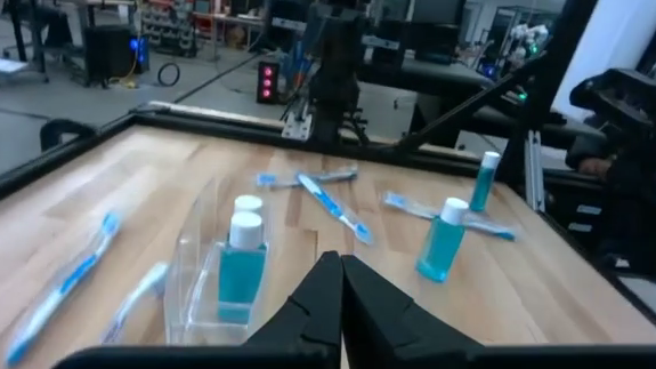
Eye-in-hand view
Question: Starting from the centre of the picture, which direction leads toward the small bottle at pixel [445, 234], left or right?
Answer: right

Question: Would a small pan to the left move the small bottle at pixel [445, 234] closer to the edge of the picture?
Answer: yes

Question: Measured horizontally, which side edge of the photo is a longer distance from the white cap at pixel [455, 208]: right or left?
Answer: left

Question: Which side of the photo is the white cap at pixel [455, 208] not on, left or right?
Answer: left

